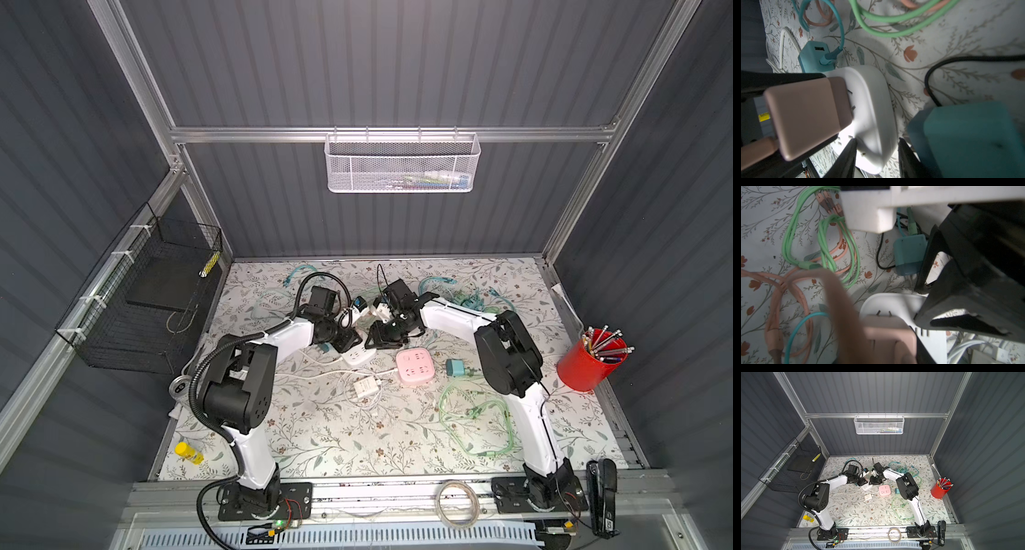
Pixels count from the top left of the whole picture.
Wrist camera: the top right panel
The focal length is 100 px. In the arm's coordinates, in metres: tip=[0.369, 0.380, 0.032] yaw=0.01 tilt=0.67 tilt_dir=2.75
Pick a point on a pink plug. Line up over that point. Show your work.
Pink plug: at (806, 114)
Spot straight below the gripper: (877, 143)
Gap right in the image ≈ -0.020 m
Gap up in the image ≈ 0.042 m
Image right, in the arm's axes = (cos(yaw), sin(yaw)) = (cos(0.01), sin(0.01)) = (1.000, 0.010)
Image up, in the arm's axes = (-sin(yaw), cos(yaw)) = (-0.010, 1.000)
Move = gap right × image right + gap up × image up = -0.020 × (1.000, 0.010) + 0.042 × (-0.010, 1.000) = (-0.020, 0.042) m
New position = tip + move = (0.369, 0.380) + (-0.020, 0.042) = (0.349, 0.422) m
Length of the move = √((-0.020)² + 0.042²) = 0.047 m
Lined up before moving (within 0.02 m)? 0.047 ≥ 0.02, so no
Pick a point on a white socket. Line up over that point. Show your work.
White socket: at (873, 100)
Spot straight below the gripper: (877, 143)
Gap right in the image ≈ 0.002 m
Gap up in the image ≈ 0.044 m
Image right, in the arm's axes = (cos(yaw), sin(yaw)) = (cos(0.01), sin(0.01)) = (1.000, 0.010)
Image up, in the arm's axes = (-sin(yaw), cos(yaw)) = (-0.010, 1.000)
Move = gap right × image right + gap up × image up = 0.002 × (1.000, 0.010) + 0.044 × (-0.010, 1.000) = (0.002, 0.044) m
New position = tip + move = (0.369, 0.380) + (0.002, 0.044) = (0.371, 0.424) m
Length of the move = √(0.002² + 0.044²) = 0.044 m
Lined up before moving (within 0.02 m)? 0.044 ≥ 0.02, so no
